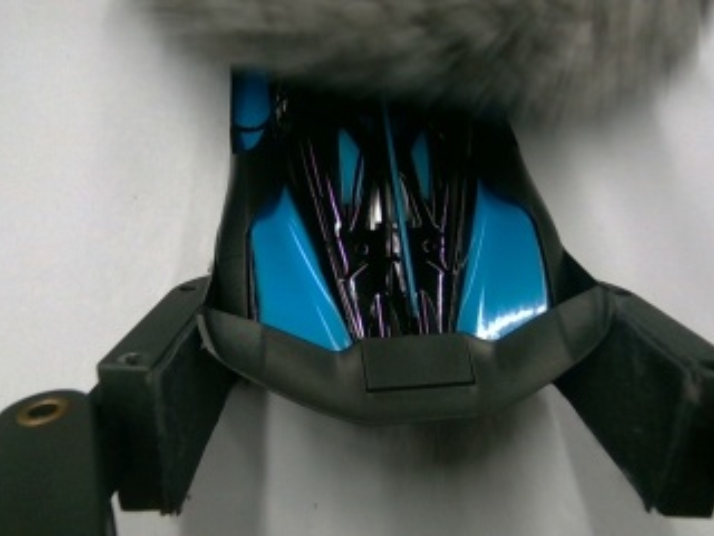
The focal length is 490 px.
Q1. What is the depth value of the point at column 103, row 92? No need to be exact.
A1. It's roughly 13cm from the lens.

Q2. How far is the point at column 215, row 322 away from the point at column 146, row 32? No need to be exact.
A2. 11cm or so.

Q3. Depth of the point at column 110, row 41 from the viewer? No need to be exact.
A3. It's roughly 14cm from the lens.

